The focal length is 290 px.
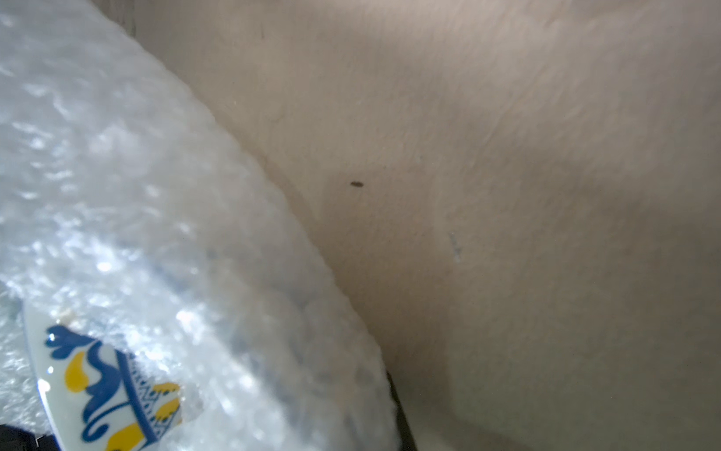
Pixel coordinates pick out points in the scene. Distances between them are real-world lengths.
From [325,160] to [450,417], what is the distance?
8.9 cm

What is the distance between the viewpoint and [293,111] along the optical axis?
0.109m

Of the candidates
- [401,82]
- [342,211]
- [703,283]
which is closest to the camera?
[703,283]

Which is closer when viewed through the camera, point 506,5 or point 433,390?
point 506,5

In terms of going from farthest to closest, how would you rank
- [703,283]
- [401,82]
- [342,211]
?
[342,211], [401,82], [703,283]

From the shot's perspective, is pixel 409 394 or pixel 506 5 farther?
pixel 409 394

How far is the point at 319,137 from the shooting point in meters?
0.103

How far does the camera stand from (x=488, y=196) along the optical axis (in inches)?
2.95

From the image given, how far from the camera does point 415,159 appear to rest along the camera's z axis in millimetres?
84

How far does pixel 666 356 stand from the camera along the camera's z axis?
0.200ft

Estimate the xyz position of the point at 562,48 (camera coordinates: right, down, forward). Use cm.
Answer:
(4.2, -3.4, 6.2)

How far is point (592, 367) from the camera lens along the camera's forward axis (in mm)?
69

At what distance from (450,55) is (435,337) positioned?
75 mm

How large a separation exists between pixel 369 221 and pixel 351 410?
5.2cm

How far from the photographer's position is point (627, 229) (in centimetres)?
6.1

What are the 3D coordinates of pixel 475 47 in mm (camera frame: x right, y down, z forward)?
(27, -40, 70)

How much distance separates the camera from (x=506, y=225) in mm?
74

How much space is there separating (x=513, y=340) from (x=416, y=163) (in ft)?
0.170

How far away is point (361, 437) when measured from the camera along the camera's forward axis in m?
0.067

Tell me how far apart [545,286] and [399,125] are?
2.15 inches

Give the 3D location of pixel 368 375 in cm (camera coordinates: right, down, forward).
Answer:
(0.2, 3.4, 7.1)
